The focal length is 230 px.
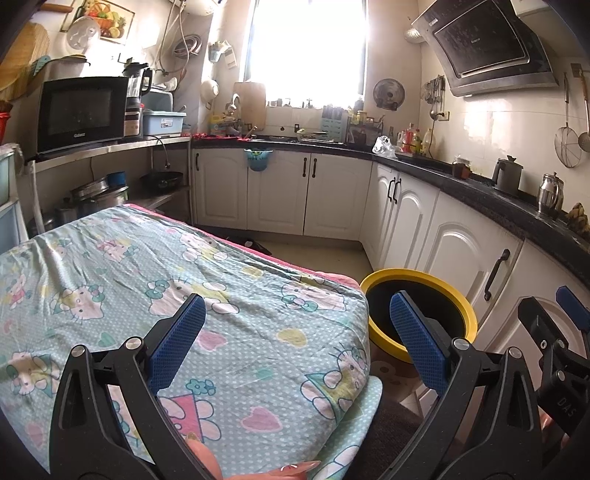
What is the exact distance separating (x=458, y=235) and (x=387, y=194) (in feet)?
2.17

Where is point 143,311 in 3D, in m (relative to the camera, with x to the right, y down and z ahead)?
(-0.205, 0.104, 0.247)

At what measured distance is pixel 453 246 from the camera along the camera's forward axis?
547mm

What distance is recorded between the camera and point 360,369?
0.745 ft

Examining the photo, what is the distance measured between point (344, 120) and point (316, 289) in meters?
1.85

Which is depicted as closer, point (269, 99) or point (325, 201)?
point (325, 201)

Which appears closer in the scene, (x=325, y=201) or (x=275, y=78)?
(x=325, y=201)

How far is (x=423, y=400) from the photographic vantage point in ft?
1.64

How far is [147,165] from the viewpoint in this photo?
4.645 ft

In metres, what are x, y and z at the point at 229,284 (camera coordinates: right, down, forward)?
(-0.102, 0.076, 0.338)

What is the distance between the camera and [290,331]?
26.3 centimetres

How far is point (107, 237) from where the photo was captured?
0.39 meters

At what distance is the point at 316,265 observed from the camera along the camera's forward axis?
1479 millimetres

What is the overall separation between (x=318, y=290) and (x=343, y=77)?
2.10 meters

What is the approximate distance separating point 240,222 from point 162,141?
82.0 centimetres

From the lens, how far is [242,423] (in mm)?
145

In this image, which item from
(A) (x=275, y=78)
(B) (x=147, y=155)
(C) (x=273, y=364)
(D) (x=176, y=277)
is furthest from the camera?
(A) (x=275, y=78)
